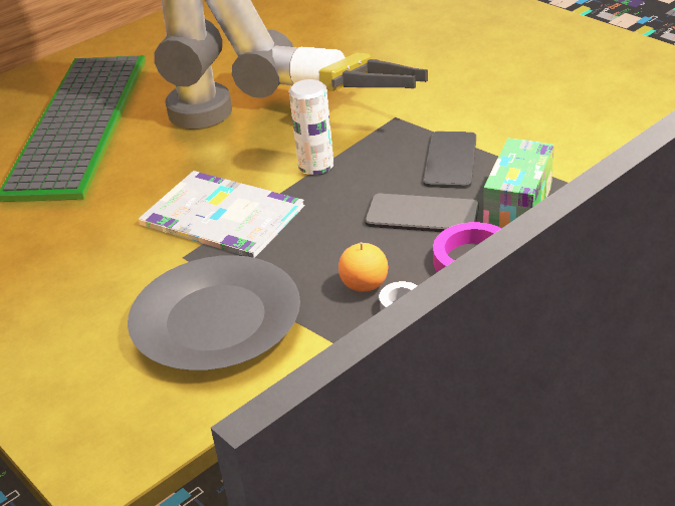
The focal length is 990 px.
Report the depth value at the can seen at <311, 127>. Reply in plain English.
From where the picture was taken, the can seen at <311, 127> is about 1.40 metres away.
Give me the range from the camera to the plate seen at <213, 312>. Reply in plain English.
The distance from the camera to the plate seen at <213, 312> is 1.22 metres.
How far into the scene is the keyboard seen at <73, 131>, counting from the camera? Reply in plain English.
The camera depth at the keyboard seen at <73, 131> is 1.58 metres.
